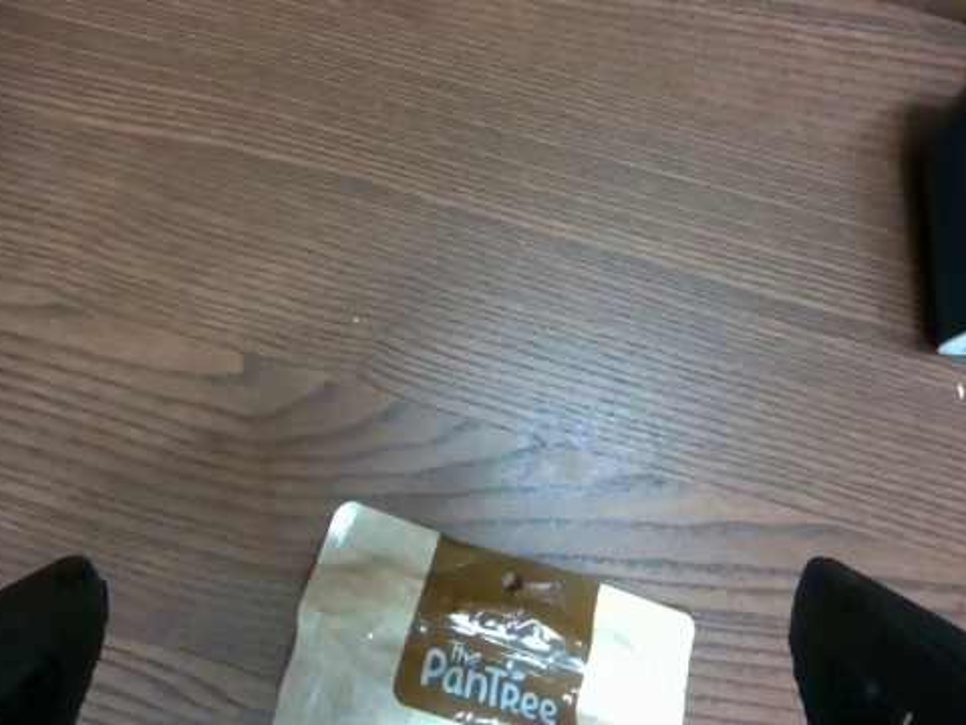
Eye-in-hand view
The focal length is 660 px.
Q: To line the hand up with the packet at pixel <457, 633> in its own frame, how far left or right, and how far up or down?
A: 8 millimeters right, 130 millimeters down.
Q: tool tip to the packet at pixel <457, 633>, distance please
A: About 169 millimeters.
